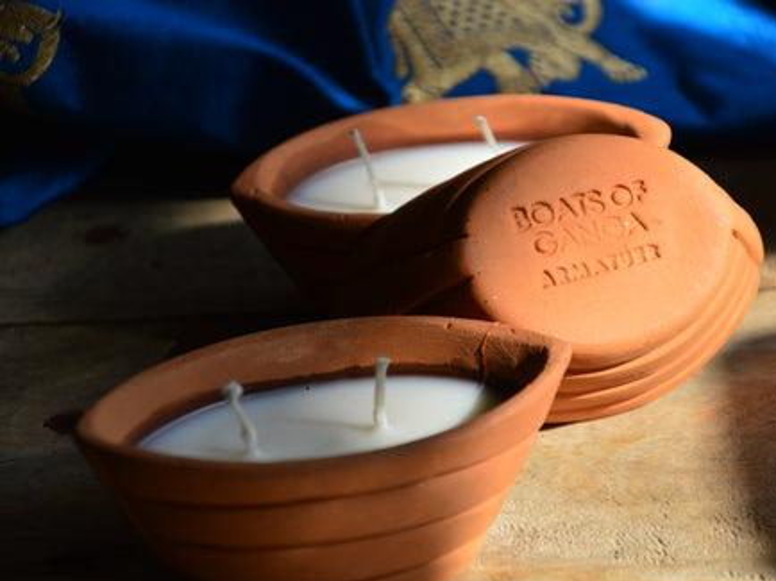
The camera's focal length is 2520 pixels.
**Question:** Please determine how far apart the candle wick at x=369, y=170 and the white wax candle at x=326, y=419 are. No need to be exact.
**Answer:** approximately 17 cm

**Question:** Give me the direct distance from the clay rim at x=351, y=460 to the second candle wick at x=379, y=394. No need to be exact.
**Answer:** approximately 5 cm

**Question:** What's the z-distance of the white wax candle at x=326, y=419 from the camera? No need to be exact.
**Answer:** approximately 62 cm

